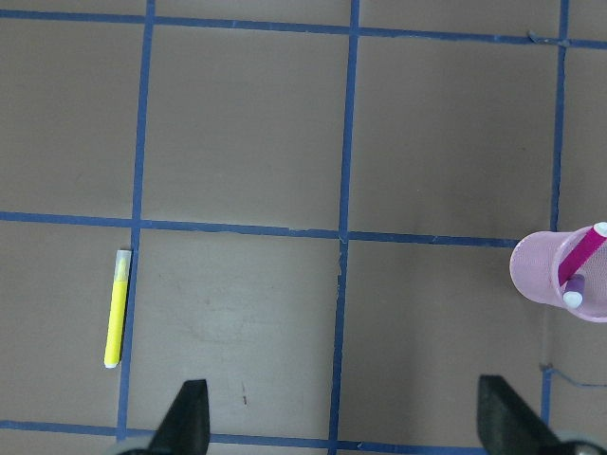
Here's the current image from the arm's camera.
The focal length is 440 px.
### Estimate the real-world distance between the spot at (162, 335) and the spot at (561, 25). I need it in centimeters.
approx. 58.6 cm

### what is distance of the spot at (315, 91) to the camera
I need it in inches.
approx. 20.1 in

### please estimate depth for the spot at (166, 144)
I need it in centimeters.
approx. 50.7 cm

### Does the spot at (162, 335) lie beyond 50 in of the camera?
nope

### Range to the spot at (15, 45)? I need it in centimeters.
approx. 50.9 cm

